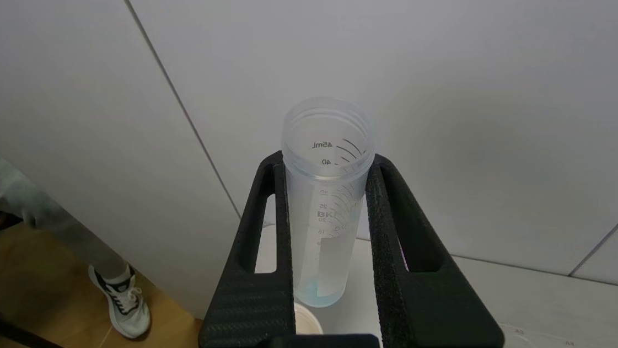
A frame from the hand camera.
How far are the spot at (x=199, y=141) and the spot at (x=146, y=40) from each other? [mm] Approx. 125 mm.
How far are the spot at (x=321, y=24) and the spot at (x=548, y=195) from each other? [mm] Approx. 244 mm.
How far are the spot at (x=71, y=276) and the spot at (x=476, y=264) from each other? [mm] Approx. 1532 mm.
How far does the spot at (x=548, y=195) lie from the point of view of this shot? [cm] Approx. 31.4 cm.
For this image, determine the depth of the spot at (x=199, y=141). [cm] Approx. 40.2 cm.
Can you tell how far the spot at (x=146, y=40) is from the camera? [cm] Approx. 30.7 cm.
